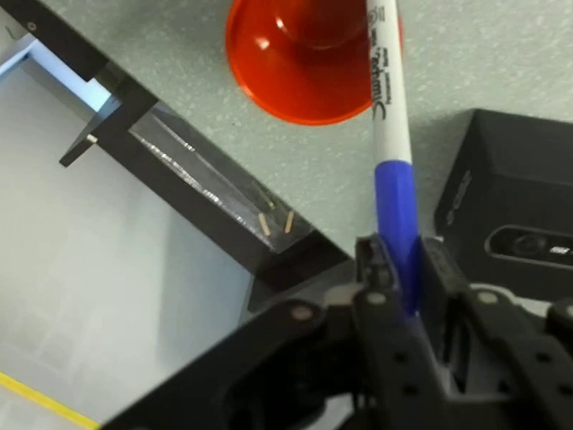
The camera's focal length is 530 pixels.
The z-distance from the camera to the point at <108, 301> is 82.9 centimeters.
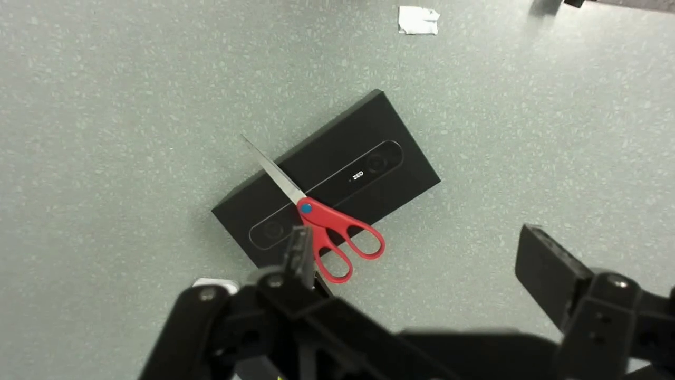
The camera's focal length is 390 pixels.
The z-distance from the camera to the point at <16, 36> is 42.3 centimeters.
